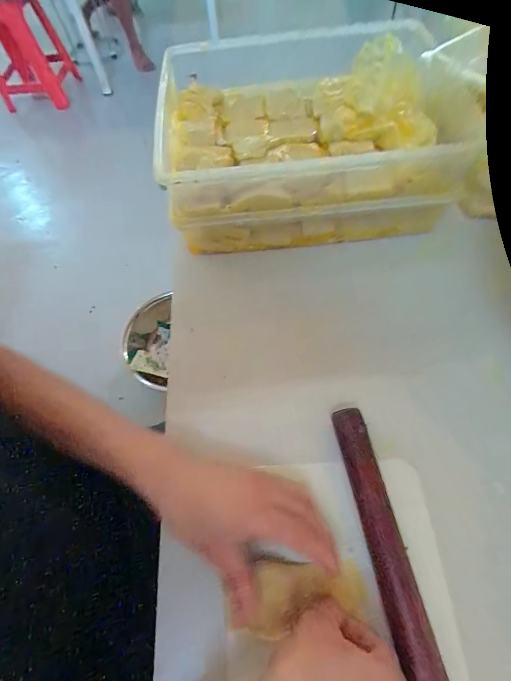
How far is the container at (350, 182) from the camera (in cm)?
46.8
